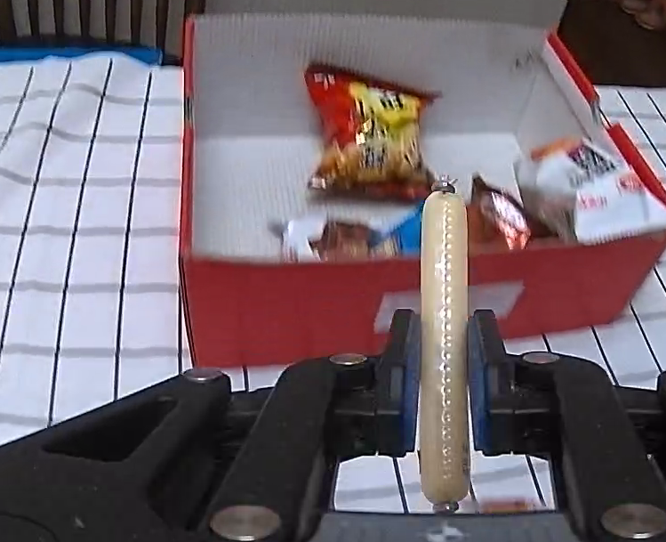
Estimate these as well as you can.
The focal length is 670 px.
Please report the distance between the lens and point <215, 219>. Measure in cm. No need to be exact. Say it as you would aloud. Forty-five centimetres
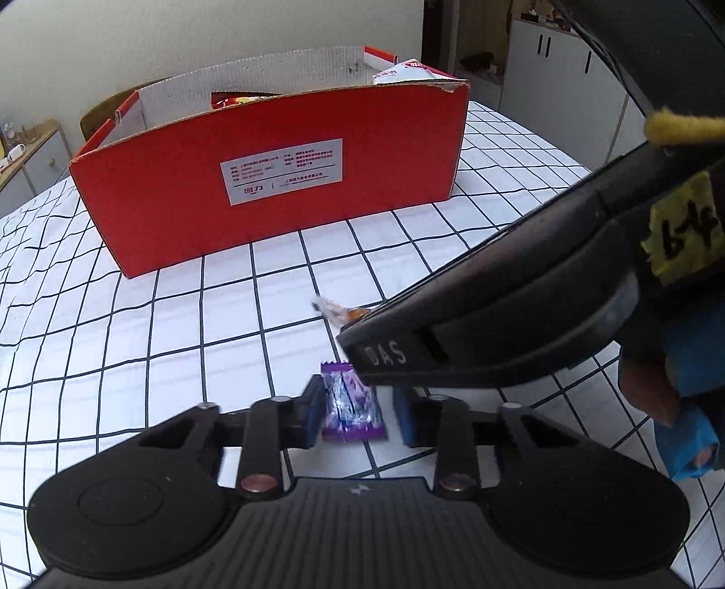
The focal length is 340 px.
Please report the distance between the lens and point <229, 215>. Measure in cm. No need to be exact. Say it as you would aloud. Twenty-two centimetres
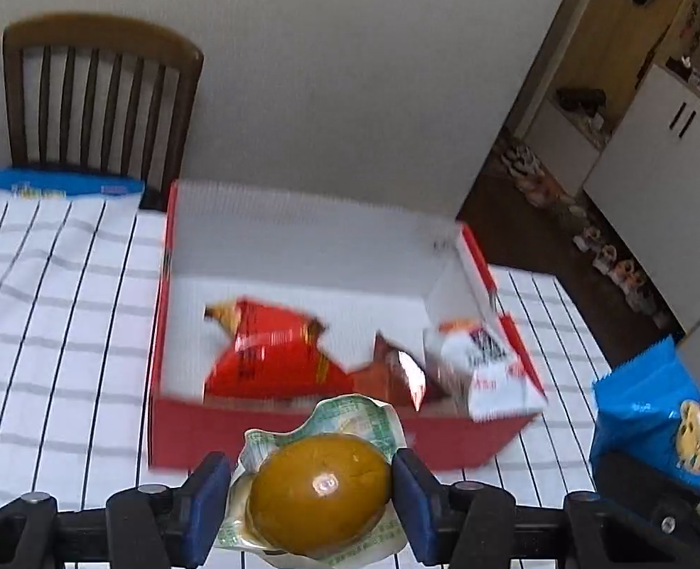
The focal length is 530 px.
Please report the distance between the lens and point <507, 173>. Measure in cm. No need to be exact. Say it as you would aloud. Two hundred seventy-five centimetres
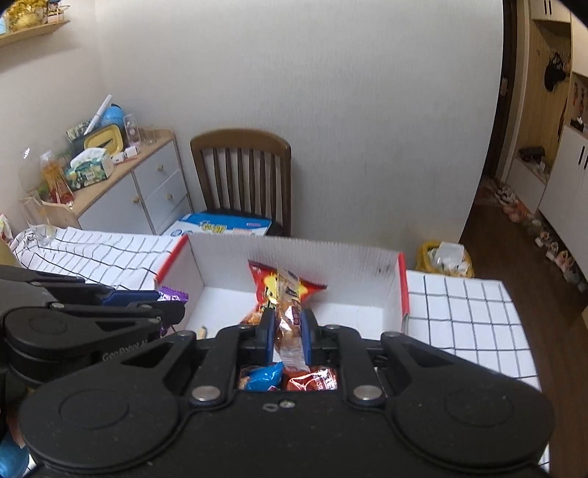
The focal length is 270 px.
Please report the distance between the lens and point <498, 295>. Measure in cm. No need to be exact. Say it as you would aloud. Thirty-six centimetres
